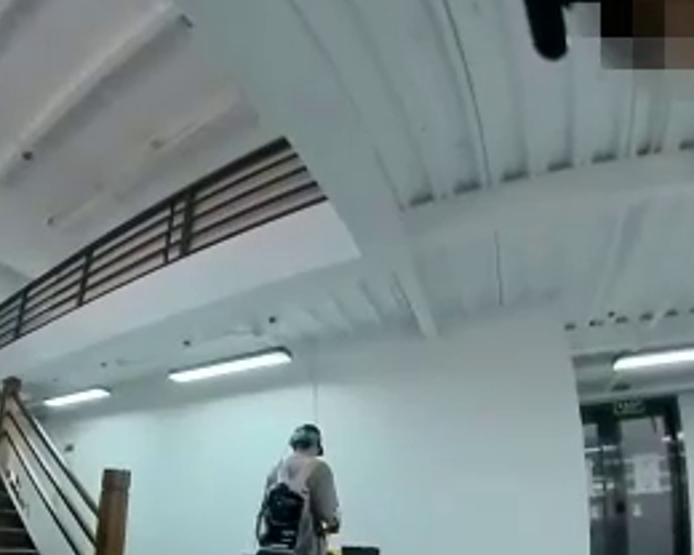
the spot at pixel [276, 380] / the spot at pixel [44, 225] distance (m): 5.68
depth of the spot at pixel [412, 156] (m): 2.10
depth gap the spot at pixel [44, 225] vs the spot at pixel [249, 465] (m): 2.91
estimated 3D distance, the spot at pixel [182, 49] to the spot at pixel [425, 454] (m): 5.27
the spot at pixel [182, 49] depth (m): 4.88
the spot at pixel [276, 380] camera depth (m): 3.56
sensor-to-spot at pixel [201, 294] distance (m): 2.60
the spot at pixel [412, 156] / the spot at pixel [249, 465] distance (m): 2.67
